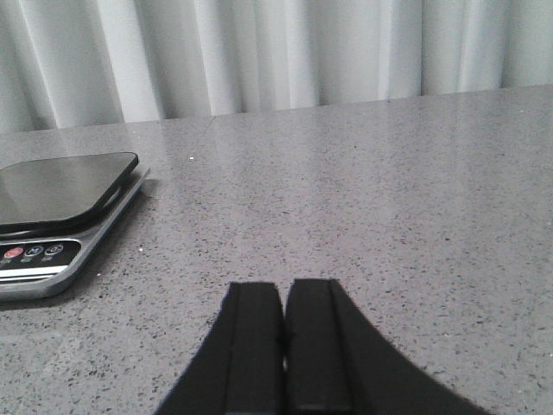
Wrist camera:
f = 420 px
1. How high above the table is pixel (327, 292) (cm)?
Pixel (327, 292) is 10.2 cm above the table.
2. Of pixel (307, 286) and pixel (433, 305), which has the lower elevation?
The one that's lower is pixel (433, 305).
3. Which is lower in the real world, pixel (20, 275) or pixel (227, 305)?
The one that's lower is pixel (20, 275).
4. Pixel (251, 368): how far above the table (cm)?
Pixel (251, 368) is 10.8 cm above the table.
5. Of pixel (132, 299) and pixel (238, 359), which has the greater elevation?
Of pixel (132, 299) and pixel (238, 359), pixel (238, 359) is higher.
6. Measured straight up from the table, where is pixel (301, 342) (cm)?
Measured up from the table, pixel (301, 342) is at 10.5 cm.
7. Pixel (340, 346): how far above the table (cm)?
Measured up from the table, pixel (340, 346) is at 10.4 cm.
